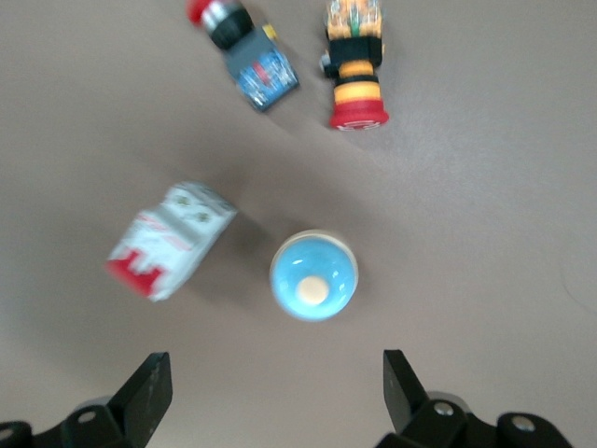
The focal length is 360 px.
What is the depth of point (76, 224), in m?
0.29
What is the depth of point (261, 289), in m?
0.29
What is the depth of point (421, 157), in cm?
25.4
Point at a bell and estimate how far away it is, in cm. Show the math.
Pixel: (314, 276)
Edges: (281, 307), (345, 243)
Span in the image = sqrt((345 - 281)^2 + (307 - 243)^2) = 91 px
Real span ≈ 6.3 cm
Distance = focal length * real span / span in the image = 360 * 6.3 / 91 = 24.9 cm
